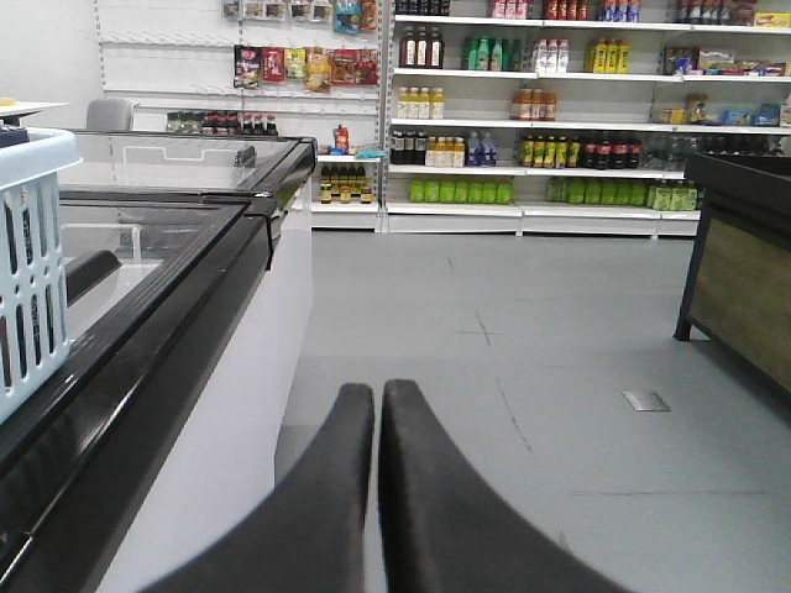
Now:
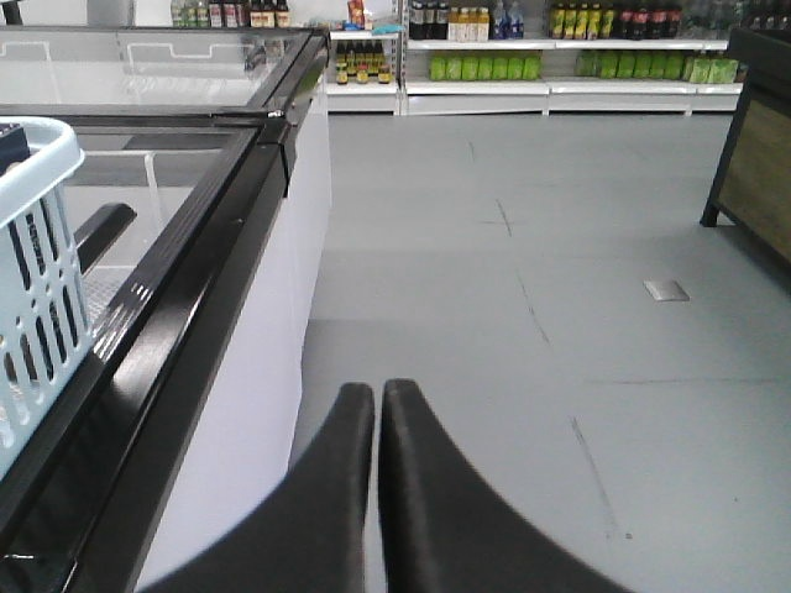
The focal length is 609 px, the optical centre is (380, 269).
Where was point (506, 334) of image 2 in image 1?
[487, 440]
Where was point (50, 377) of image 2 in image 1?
[22, 374]
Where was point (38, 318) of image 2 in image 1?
[19, 306]
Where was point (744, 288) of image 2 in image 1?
[723, 399]
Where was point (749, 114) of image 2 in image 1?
[711, 232]
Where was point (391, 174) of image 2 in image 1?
[371, 285]
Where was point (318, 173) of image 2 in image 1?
[300, 268]
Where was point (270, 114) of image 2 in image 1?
[257, 194]
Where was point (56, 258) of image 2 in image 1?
[43, 254]
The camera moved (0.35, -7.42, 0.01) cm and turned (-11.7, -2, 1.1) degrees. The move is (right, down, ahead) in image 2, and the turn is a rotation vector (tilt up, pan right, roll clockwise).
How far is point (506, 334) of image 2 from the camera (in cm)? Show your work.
Same point in image 1: (487, 440)
Lens distortion: small
Without the rotation = (487, 440) rotated by (11.7, 2, -1.1) degrees = (507, 310)
Shift in y = 310 - 334 = -24 px
Pixels from centre = 310 - 269 = 41 px
Depth = (focal length · move down - pixels from centre · move ahead) / shift = (609 · (-7.42) - 41 · 0.01) / (-24) = (-4518.78 - 0.41) / (-24) = -4519.19 / (-24) = 188.3 cm
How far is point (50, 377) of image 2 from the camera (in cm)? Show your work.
Same point in image 1: (22, 374)
Lens distortion: small
Without the rotation = (22, 374) rotated by (11.7, 2, -1.1) degrees = (56, 254)
Shift in y = 254 - 377 = -123 px
Pixels from centre = 254 - 269 = -15 px
Depth = (focal length · move down - pixels from centre · move ahead) / shift = (609 · (-7.42) - (-15) · 0.01) / (-123) = (-4518.78 - (-0.15)) / (-123) = -4518.63 / (-123) = 36.7 cm
